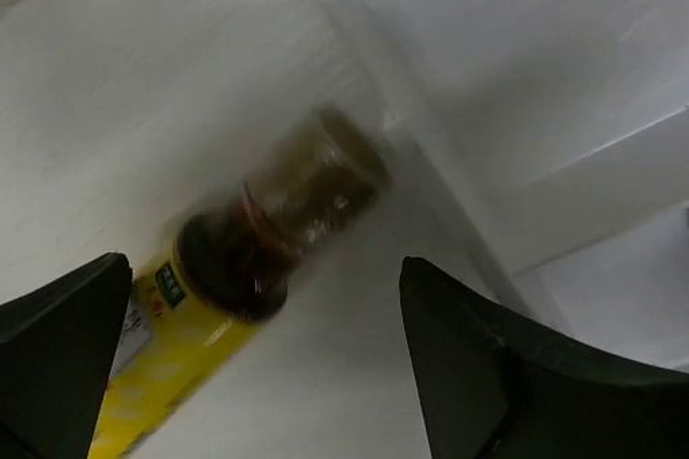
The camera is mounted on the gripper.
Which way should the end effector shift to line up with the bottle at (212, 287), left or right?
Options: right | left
left
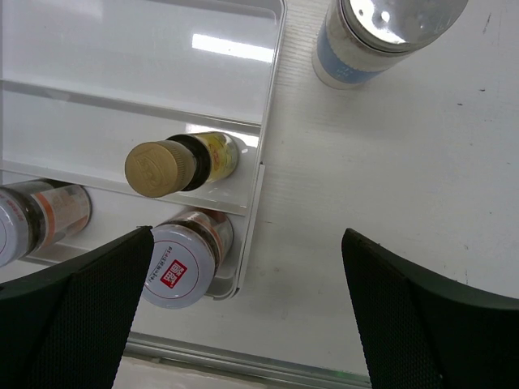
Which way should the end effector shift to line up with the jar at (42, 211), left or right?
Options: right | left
left
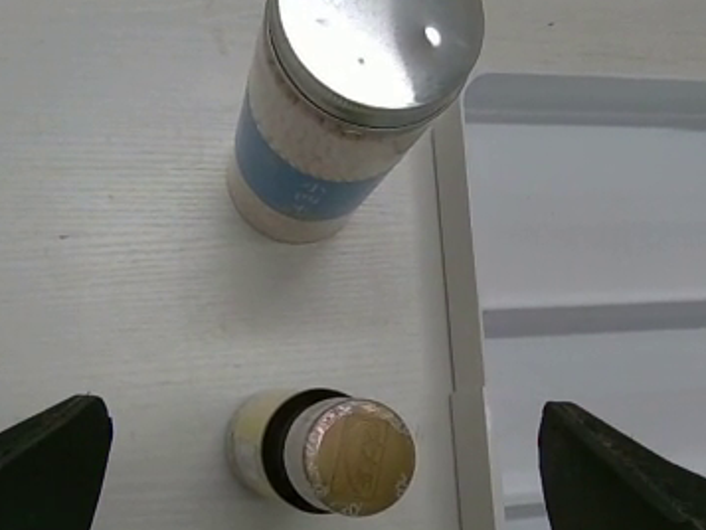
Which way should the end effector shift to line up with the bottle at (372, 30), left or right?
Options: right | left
right
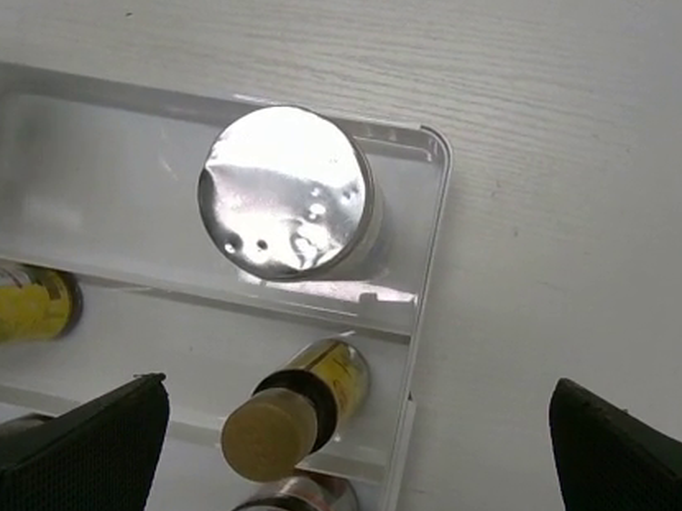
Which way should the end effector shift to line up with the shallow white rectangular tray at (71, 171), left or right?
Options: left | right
left
